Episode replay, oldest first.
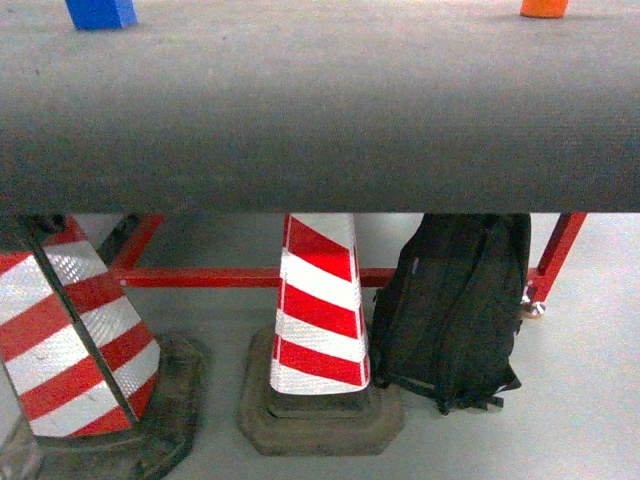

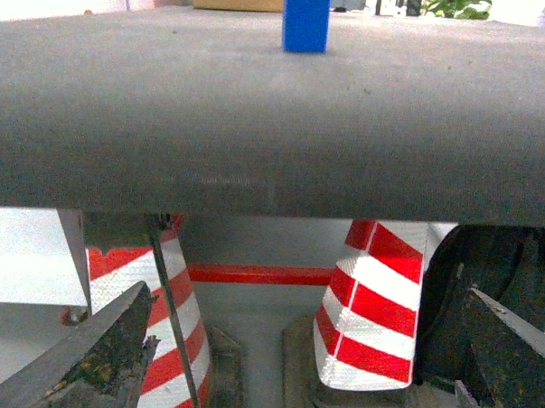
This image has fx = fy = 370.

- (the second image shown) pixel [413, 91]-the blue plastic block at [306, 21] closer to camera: pixel [413, 91]
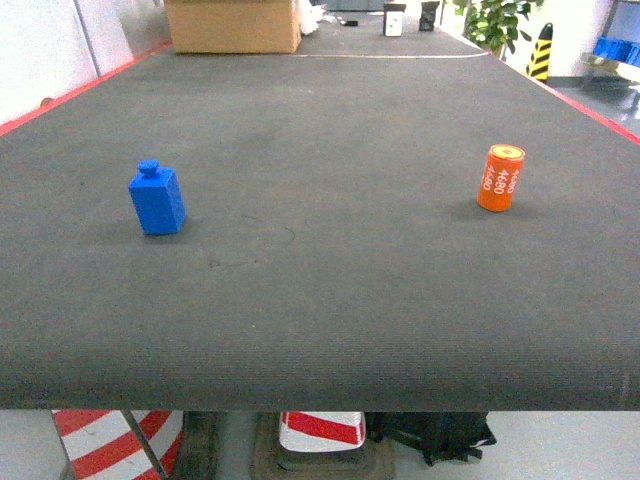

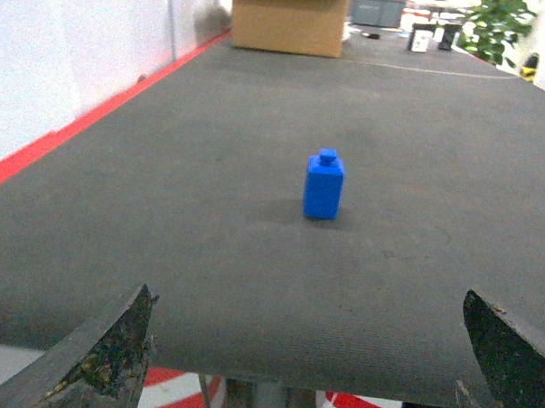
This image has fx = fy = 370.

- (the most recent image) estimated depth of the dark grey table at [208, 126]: 762 mm
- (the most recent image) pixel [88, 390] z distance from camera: 67 mm
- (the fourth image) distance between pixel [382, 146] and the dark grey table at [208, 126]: 361 mm
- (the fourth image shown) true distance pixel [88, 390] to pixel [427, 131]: 888 mm
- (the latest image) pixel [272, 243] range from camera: 445 mm
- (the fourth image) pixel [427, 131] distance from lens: 837 mm
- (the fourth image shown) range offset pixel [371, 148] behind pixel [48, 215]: 253 mm
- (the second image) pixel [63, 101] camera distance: 245 mm
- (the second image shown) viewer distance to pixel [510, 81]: 217 mm
